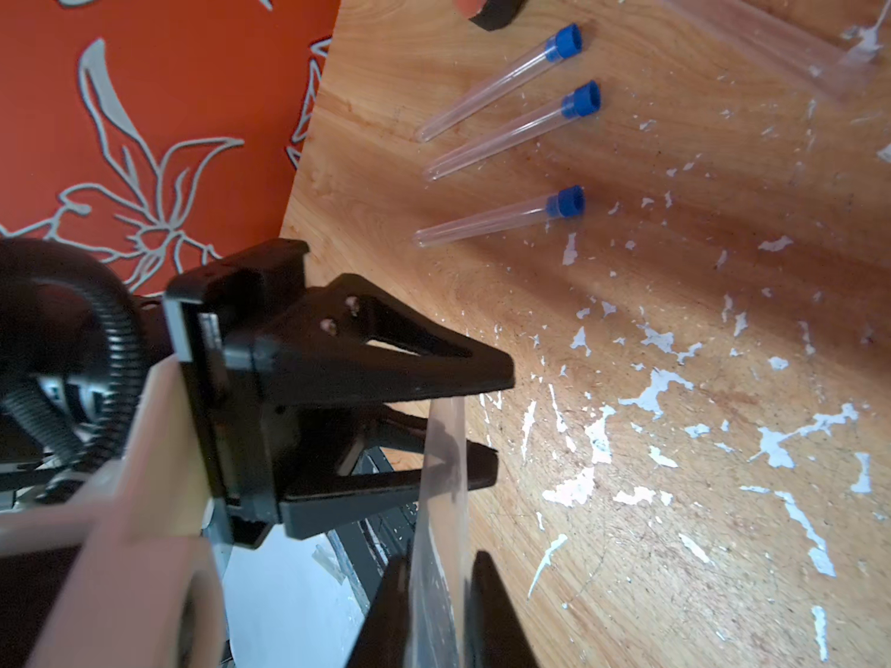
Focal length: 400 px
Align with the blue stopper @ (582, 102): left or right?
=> Right.
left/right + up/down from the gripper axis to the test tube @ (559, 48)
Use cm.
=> Right 7.2 centimetres and up 13.4 centimetres.
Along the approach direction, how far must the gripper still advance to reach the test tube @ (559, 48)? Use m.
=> 0.245 metres.
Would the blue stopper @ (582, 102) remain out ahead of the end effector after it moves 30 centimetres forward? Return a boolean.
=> False
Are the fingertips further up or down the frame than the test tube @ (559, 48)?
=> Down.
